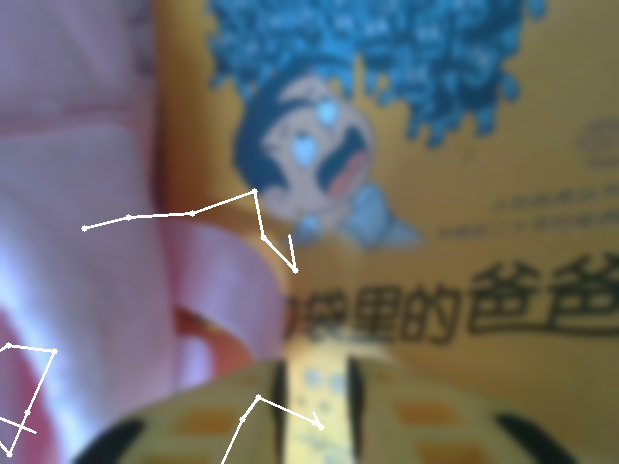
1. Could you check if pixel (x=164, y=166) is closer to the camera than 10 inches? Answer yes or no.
yes
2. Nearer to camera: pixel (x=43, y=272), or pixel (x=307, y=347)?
Pixel (x=43, y=272) is in front.
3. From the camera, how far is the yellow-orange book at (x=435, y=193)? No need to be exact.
It's 4 inches away.
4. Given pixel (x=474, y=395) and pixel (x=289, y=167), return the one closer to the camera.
Pixel (x=474, y=395) is nearer.
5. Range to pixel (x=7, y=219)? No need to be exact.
The depth is 3 inches.
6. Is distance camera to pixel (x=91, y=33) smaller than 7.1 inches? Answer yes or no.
yes
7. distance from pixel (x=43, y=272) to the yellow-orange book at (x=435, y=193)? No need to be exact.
Just about 3 inches.
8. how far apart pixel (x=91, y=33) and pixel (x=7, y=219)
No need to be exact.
Looks like 2 inches.
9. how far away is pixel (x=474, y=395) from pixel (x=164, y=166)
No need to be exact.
approx 4 inches
